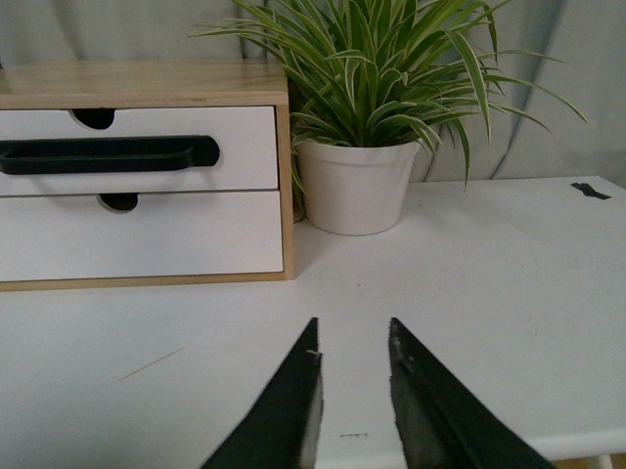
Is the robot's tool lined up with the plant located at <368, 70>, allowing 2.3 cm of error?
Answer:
nope
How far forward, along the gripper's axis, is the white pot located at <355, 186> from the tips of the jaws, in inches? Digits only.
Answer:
15.1
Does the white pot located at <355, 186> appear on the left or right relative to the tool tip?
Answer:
right
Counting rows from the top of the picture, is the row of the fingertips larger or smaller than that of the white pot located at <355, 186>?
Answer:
larger
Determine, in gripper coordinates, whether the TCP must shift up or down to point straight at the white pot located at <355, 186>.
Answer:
down
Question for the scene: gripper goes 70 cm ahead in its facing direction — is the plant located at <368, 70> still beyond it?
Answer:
nope
